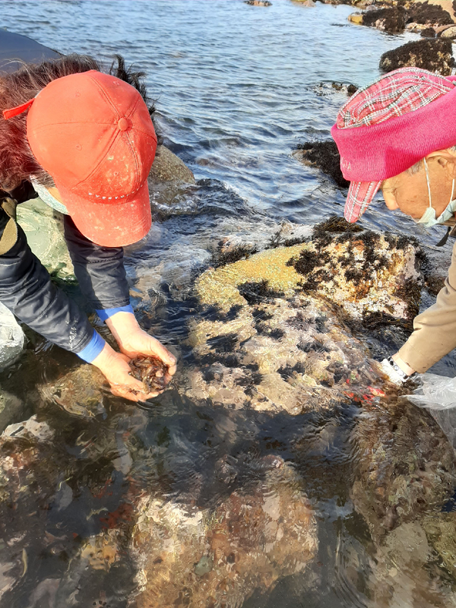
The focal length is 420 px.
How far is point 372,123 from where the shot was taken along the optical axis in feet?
5.89

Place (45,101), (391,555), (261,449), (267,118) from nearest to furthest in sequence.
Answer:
1. (45,101)
2. (391,555)
3. (261,449)
4. (267,118)

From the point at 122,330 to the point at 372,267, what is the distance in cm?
183

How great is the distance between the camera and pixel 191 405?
8.10 ft

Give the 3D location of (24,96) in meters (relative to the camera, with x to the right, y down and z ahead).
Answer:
(-0.74, -0.76, 1.53)

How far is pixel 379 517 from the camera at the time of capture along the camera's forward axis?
2023mm

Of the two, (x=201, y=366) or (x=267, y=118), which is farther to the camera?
(x=267, y=118)

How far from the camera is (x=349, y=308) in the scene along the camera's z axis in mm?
3039

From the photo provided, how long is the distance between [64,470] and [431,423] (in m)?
2.03

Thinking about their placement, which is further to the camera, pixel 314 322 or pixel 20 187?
pixel 314 322

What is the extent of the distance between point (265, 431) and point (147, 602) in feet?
3.19

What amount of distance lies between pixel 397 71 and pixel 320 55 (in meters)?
14.2

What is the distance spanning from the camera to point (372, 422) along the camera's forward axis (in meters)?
2.39

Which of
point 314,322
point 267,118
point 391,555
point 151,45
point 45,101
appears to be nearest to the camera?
point 45,101

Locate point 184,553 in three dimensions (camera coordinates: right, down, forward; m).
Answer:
(-0.20, 1.12, 1.88)

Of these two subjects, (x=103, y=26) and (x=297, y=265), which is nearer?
(x=297, y=265)

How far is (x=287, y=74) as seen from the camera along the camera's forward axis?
36.8ft

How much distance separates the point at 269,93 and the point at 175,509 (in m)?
9.47

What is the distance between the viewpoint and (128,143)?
4.82 ft

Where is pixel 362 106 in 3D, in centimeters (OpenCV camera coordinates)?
(58, -85, 181)

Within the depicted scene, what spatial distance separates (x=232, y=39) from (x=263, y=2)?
515 inches

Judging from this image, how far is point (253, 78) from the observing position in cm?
1037

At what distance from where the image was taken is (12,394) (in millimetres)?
2480
